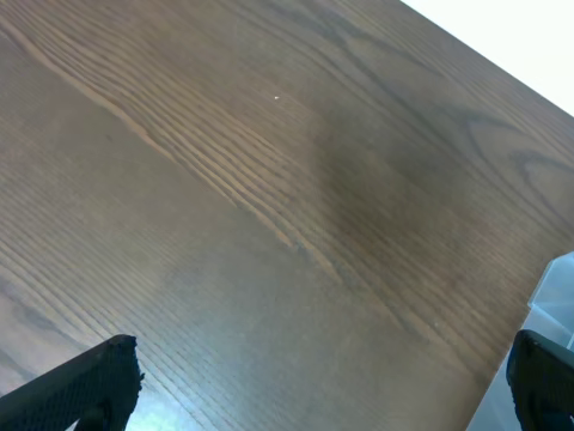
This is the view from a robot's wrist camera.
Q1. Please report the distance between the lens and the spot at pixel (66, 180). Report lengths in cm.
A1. About 41.1 centimeters.

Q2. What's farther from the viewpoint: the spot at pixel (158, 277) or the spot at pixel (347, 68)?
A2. The spot at pixel (347, 68), I'd say.

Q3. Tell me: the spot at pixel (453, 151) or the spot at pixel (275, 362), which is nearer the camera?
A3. Looks like the spot at pixel (275, 362).

